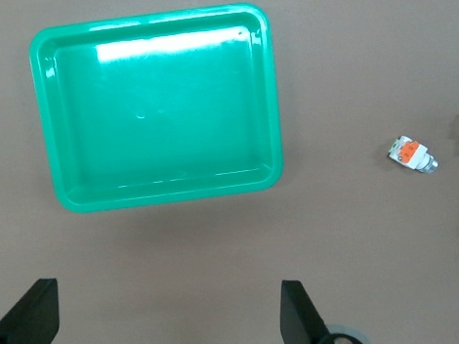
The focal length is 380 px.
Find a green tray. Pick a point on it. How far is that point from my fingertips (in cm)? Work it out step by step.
Where the fingertips would meet: pixel (170, 289), depth ≈ 16.4 cm
Green tray: pixel (157, 107), depth ≈ 55.6 cm
Forward = object depth - fingertip depth = 55.6 - 16.4 = 39.2 cm
Right of the fingertips ≈ -4.3 cm
Down from the fingertips ≈ -11.8 cm
Straight-line distance = sqrt(forward^2 + right^2 + down^2) = sqrt(39.2^2 + (-4.3)^2 + (-11.8)^2) = 41.2 cm
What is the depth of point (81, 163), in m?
0.566
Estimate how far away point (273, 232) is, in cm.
59.0
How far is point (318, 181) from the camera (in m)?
0.579
